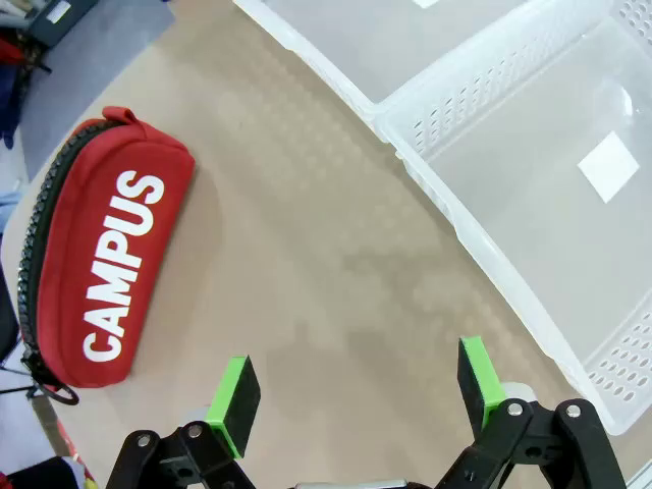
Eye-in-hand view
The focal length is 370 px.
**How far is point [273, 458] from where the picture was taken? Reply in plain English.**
The range from the camera to point [273, 458] is 0.246 meters.

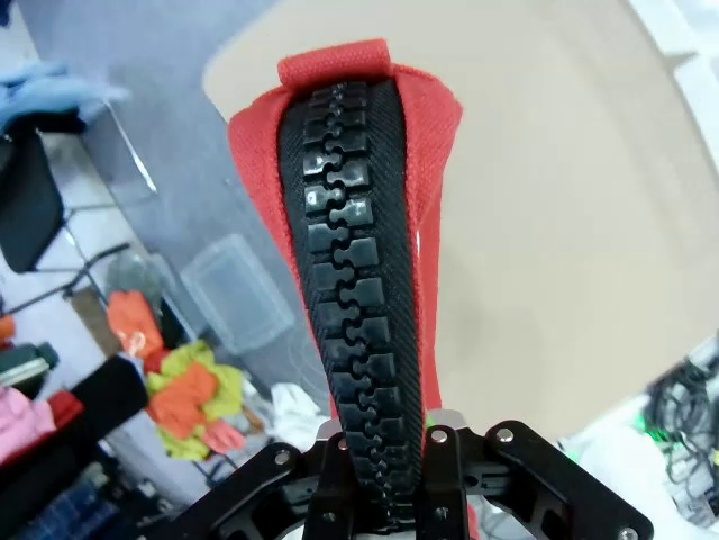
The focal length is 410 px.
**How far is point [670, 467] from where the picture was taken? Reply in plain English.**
The range from the camera to point [670, 467] is 0.516 meters.

